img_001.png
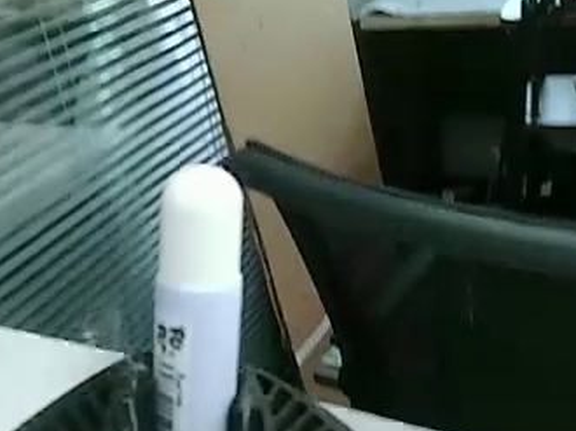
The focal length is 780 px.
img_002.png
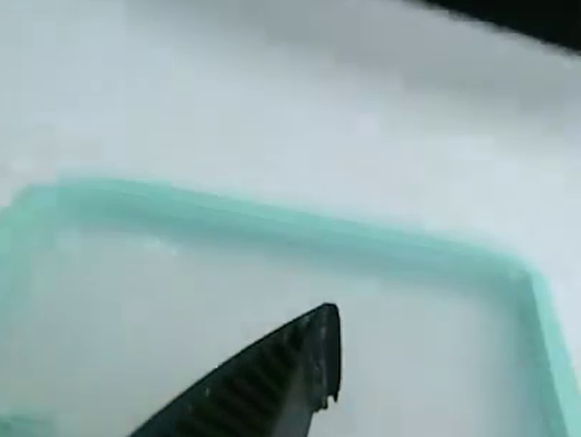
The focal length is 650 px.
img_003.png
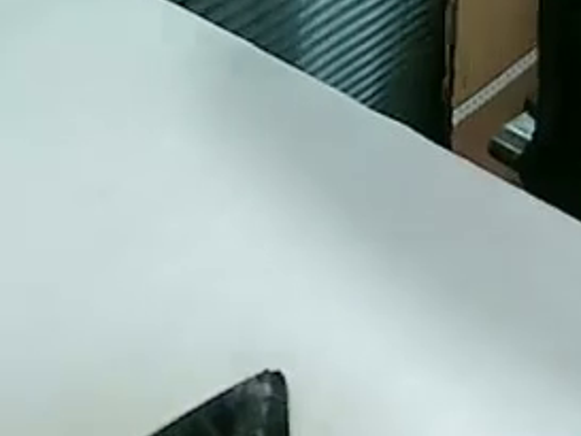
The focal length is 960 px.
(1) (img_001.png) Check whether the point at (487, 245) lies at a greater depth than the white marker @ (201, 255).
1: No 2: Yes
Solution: 2
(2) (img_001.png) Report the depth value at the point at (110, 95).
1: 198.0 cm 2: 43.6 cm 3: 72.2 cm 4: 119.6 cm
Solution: 4
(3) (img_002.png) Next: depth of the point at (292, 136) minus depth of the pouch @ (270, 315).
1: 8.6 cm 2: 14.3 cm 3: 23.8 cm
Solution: 1
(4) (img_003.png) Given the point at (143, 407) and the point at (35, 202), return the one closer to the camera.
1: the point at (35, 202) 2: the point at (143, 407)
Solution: 2
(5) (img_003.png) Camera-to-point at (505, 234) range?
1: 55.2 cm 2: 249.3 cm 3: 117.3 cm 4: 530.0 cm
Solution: 1
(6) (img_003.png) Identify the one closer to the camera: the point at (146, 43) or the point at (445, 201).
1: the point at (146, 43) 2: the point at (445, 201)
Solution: 2
